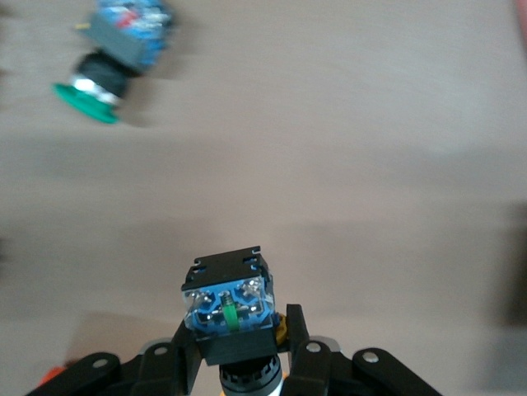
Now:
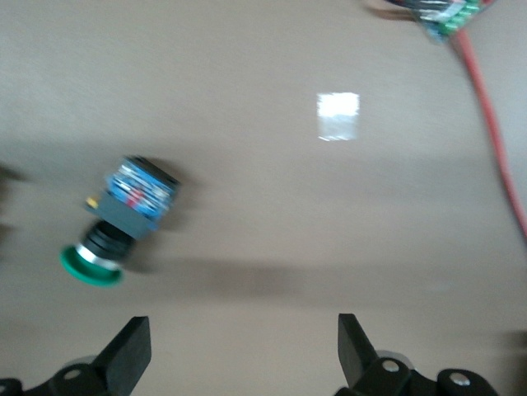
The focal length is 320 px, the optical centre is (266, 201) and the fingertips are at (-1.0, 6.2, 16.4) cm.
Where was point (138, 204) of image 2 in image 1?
[131, 27]
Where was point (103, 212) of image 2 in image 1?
[96, 33]
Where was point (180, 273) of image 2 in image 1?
[179, 126]
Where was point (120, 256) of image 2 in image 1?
[116, 91]
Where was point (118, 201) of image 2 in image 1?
[110, 24]
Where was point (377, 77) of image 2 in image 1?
out of view
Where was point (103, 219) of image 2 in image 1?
[95, 49]
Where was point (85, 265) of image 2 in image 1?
[80, 96]
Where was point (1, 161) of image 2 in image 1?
out of view
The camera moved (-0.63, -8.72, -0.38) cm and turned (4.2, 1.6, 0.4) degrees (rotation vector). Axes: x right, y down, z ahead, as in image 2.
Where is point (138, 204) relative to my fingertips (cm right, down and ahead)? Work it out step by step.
In image 1: (131, 27)
Lens distortion: small
Corrected for the turn = (131, 27) rotated by (-4.2, -1.6, -0.4) degrees = (124, 55)
Parallax in y = 55 - 204 = -149 px
Pixels from centre = 55 - 201 = -146 px
Depth = (focal length · move down - pixels from centre · move ahead) / parallax = (320 · (-8.72) - (-146) · (-0.38)) / (-149) = (-2790.4 - 55.48) / (-149) = -2845.88 / (-149) = 19.1 cm
Right of the camera = (x - centre x) · depth / focal length = (138 - 266) · 19.1 / 320 = -7.6 cm
Down from the camera = (y - centre y) · depth / focal length = (204 - 201) · 19.1 / 320 = 0.2 cm
From the fingertips = (right, down, depth) - fingertips = (-7.6, 0.2, 19.1) - (-1.0, 6.2, 16.4) = (-6.6, -6.0, 2.7) cm
Between the fingers? no
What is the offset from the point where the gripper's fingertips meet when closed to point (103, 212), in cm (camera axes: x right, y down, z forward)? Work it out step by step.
In image 1: (96, 33)
Lens distortion: small
Corrected for the turn = (96, 33) rotated by (-4.2, -1.6, -0.4) degrees = (89, 61)
Parallax in y = 61 - 212 = -151 px
Pixels from centre = 61 - 201 = -140 px
Depth = (focal length · move down - pixels from centre · move ahead) / parallax = (320 · (-8.72) - (-140) · (-0.38)) / (-151) = (-2790.4 - 53.2) / (-151) = -2843.6 / (-151) = 18.8 cm
Right of the camera = (x - centre x) · depth / focal length = (103 - 266) · 18.8 / 320 = -9.6 cm
Down from the camera = (y - centre y) · depth / focal length = (212 - 201) · 18.8 / 320 = 0.6 cm
From the fingertips = (right, down, depth) - fingertips = (-9.6, 0.6, 18.8) - (-1.0, 6.2, 16.4) = (-8.6, -5.6, 2.4) cm
Between the fingers? no
